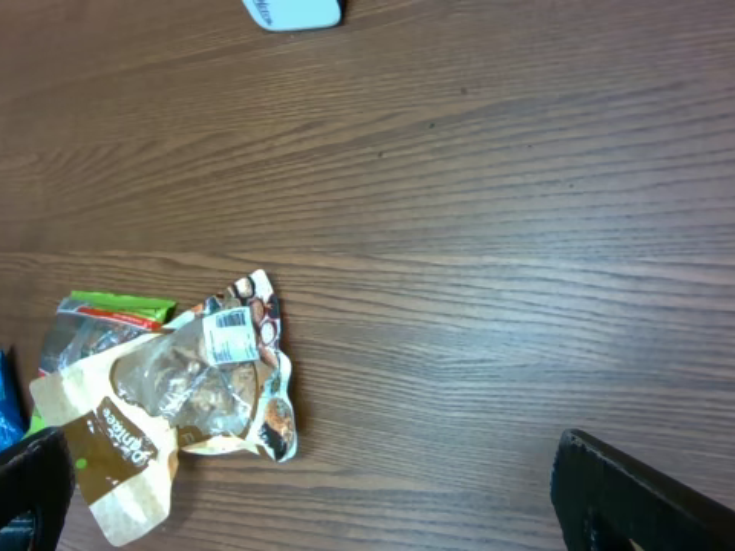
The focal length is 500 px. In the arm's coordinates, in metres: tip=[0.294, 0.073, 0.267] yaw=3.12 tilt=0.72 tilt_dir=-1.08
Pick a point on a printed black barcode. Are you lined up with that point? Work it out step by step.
Printed black barcode: pixel (230, 319)
Spot straight below the gripper: (468, 392)
Gap right in the picture ≈ -0.180 m
Gap up in the picture ≈ 0.055 m
Picture right, in the arm's axes = (cos(yaw), sin(yaw)) = (cos(3.12), sin(3.12)) = (-1.000, 0.022)
Picture up, in the arm's axes = (-sin(yaw), cos(yaw)) = (-0.022, -1.000)
Move = gap right × picture right + gap up × picture up = -0.180 × (-1.000, 0.022) + 0.055 × (-0.022, -1.000) = (0.179, -0.059) m
New position = tip + move = (0.294, 0.073) + (0.179, -0.059) = (0.473, 0.014) m
Distance to move = √(0.179² + (-0.059)²) = 0.188 m
Lined up (within 0.02 m)? 0.188 ≥ 0.02, so no
